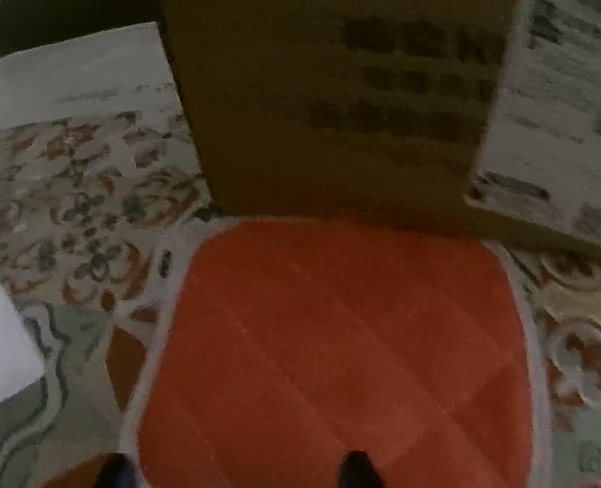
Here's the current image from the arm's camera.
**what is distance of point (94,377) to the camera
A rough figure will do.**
Approximately 161 millimeters.

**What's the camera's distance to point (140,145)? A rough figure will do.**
Approximately 294 millimeters.

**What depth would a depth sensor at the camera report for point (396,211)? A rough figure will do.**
Approximately 198 millimeters.

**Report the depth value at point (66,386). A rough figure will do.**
Approximately 158 millimeters.

